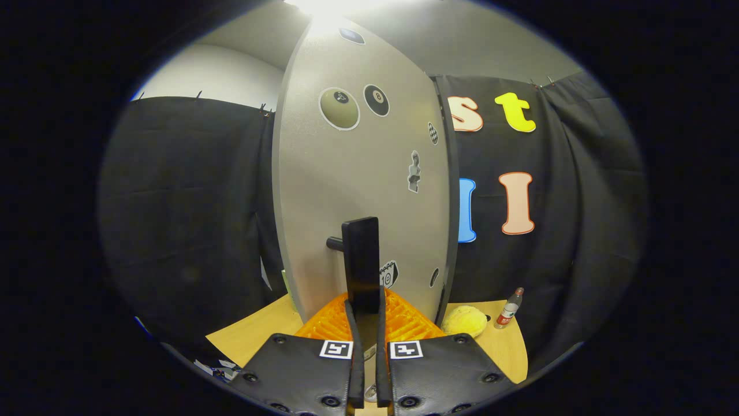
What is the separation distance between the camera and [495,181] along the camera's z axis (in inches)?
24.60

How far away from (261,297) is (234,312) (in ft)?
0.726

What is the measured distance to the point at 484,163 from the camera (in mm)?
628

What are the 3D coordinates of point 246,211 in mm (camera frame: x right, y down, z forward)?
(-656, -26, 818)

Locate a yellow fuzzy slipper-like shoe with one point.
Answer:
[465, 321]

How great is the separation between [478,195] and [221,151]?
3.935ft

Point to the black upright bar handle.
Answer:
(361, 263)

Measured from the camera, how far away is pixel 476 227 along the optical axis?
26.28 inches

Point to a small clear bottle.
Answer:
(509, 309)

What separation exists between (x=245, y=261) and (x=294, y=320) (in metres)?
0.442

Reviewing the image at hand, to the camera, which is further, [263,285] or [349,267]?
[263,285]

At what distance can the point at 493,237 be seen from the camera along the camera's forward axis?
0.652m

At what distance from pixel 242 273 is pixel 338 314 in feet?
3.210

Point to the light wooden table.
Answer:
(254, 332)

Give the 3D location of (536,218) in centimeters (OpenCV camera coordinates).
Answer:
(68.5, 1.5, 58.1)

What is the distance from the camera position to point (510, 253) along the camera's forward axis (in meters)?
0.635

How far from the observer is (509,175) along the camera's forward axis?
23.74 inches

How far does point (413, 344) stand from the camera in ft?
0.225

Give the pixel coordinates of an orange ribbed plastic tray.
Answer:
(404, 323)

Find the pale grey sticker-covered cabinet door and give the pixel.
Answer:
(352,185)

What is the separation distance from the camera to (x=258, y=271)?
2.794 feet

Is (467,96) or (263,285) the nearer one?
(467,96)
